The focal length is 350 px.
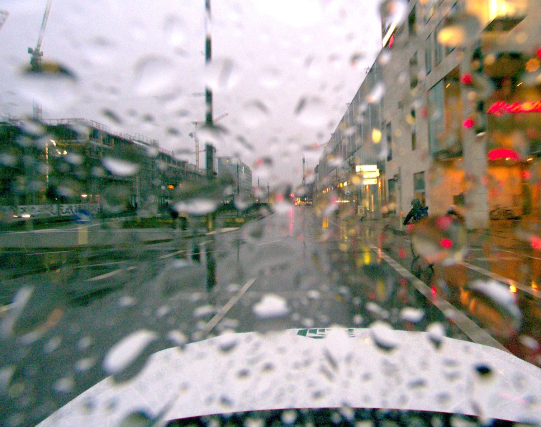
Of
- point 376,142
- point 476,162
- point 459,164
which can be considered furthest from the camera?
point 376,142

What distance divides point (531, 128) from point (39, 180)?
82.6ft

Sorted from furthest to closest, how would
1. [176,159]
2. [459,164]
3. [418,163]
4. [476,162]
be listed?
[176,159]
[418,163]
[459,164]
[476,162]

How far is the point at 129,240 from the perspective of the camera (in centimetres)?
1407

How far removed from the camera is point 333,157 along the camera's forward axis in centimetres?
2950

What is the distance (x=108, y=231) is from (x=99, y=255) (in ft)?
2.88

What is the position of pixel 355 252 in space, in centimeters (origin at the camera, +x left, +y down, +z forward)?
(-747, 329, 2955)

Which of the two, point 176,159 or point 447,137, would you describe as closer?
point 447,137

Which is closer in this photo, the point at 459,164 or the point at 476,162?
the point at 476,162

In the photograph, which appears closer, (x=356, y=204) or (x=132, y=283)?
(x=132, y=283)

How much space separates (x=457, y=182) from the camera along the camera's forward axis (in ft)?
74.0

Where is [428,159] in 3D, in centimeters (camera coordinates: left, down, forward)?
(-1105, -371, 2274)

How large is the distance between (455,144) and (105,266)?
1954 cm

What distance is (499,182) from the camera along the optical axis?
22.4 meters

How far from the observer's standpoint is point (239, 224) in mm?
24470

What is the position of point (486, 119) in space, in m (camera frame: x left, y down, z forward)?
(-13.57, -5.84, 19.82)

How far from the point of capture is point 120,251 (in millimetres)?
13872

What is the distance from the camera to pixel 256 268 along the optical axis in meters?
8.51

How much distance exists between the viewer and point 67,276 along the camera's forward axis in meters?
13.4

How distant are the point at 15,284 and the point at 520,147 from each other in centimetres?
2544

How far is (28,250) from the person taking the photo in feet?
42.8

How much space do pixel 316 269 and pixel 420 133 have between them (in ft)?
66.1

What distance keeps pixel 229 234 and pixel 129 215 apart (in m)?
4.91
